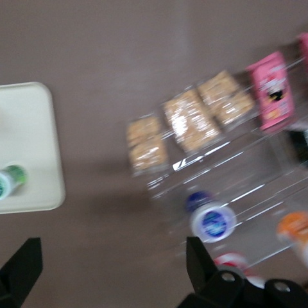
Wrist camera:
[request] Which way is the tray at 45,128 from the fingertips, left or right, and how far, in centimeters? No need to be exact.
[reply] Left 17 cm.
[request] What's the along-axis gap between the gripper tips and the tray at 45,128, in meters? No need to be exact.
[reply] Approx. 0.37 m.
